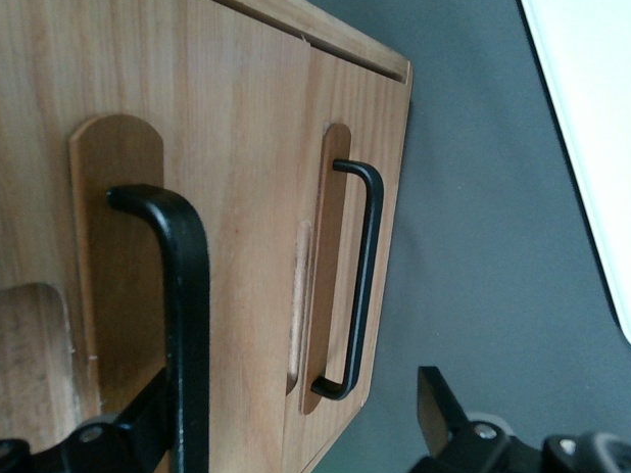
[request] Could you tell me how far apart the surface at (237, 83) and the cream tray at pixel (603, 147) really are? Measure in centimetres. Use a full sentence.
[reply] A straight line from the surface at (237, 83) to the cream tray at pixel (603, 147) would be 27 centimetres long.
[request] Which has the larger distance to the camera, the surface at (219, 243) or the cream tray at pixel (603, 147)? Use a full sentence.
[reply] Between the surface at (219, 243) and the cream tray at pixel (603, 147), the object deeper in the scene is the cream tray at pixel (603, 147).
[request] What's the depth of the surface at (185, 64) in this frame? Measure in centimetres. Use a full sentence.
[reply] The camera is separated from the surface at (185, 64) by 14 centimetres.
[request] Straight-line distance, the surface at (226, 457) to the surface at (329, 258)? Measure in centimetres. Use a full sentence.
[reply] A straight line from the surface at (226, 457) to the surface at (329, 258) would be 13 centimetres long.
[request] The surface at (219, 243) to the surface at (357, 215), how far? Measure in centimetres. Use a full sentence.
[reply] The distance from the surface at (219, 243) to the surface at (357, 215) is 13 centimetres.
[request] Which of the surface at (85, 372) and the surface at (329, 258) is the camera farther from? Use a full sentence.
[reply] For the surface at (85, 372) versus the surface at (329, 258), the deeper object is the surface at (329, 258).
